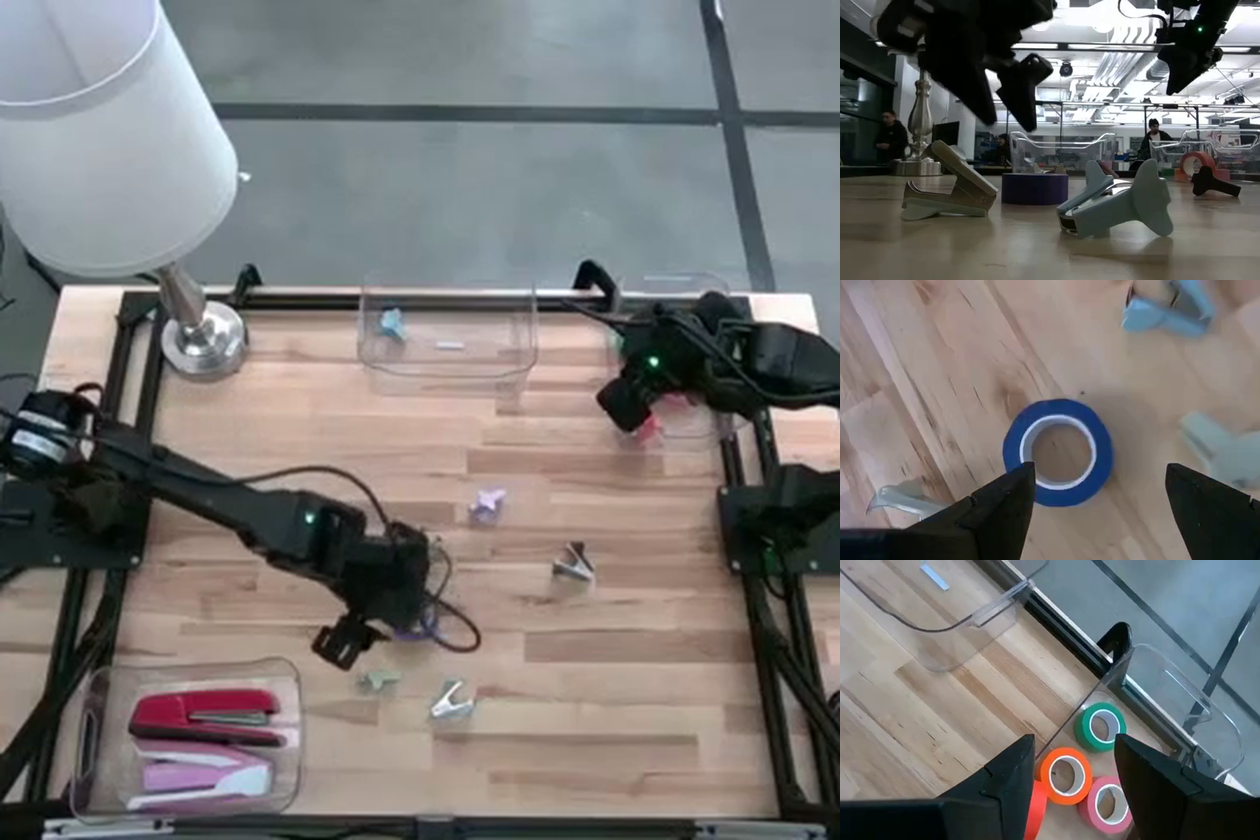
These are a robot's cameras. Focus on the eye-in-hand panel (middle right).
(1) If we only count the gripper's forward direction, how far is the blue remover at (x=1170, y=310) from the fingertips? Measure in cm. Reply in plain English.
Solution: Ignoring sideways offset, the blue remover at (x=1170, y=310) is ahead of the fingertips along the tool axis by 8.0 centimeters.
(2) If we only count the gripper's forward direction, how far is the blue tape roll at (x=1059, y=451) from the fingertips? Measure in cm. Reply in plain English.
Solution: Ignoring sideways offset, the blue tape roll at (x=1059, y=451) is ahead of the fingertips along the tool axis by 6.4 centimeters.
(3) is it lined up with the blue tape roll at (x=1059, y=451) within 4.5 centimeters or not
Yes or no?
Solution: yes
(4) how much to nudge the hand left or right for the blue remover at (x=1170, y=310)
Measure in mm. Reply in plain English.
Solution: The left-right offset of the blue remover at (x=1170, y=310) with respect to the end effector is 44 millimeters to the right.
